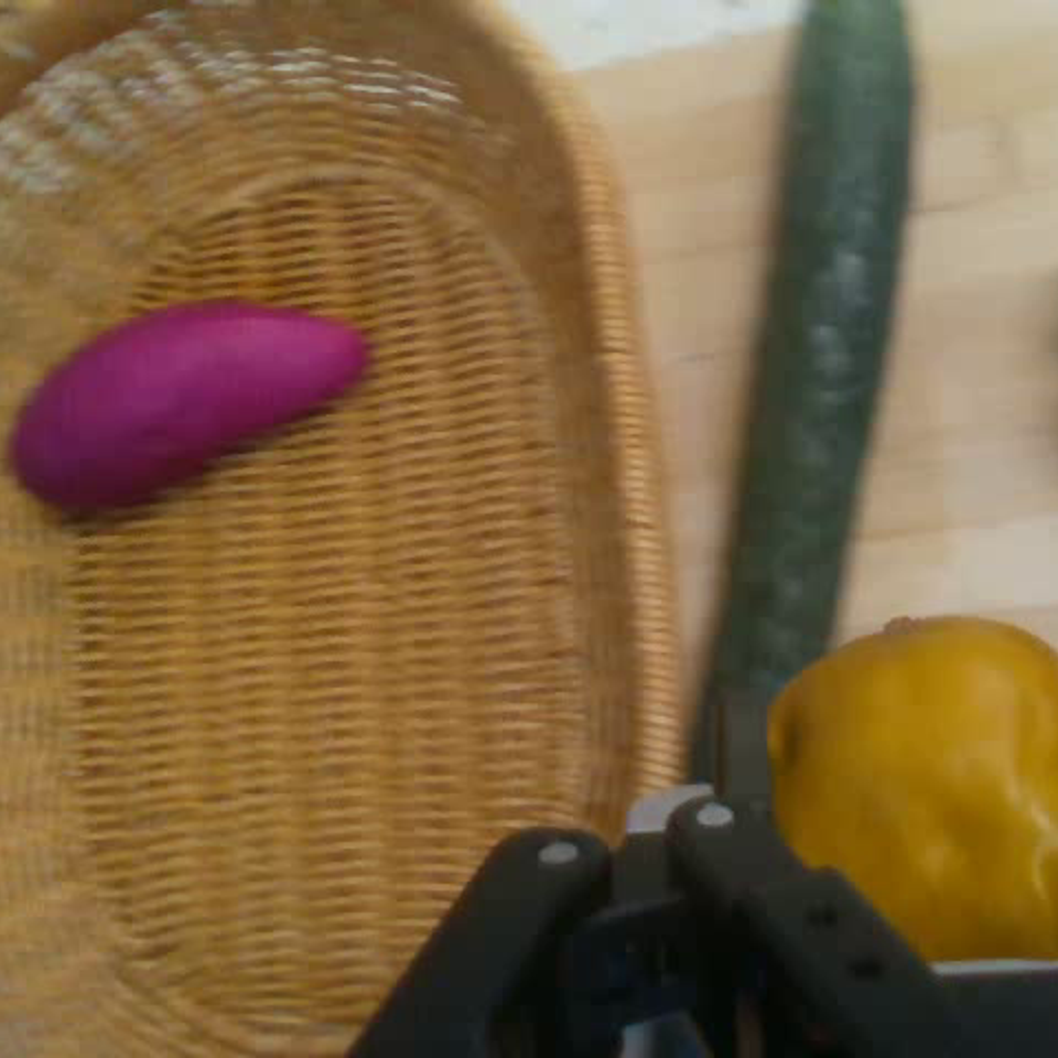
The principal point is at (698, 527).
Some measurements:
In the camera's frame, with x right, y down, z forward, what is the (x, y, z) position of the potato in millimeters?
(-150, -41, 390)

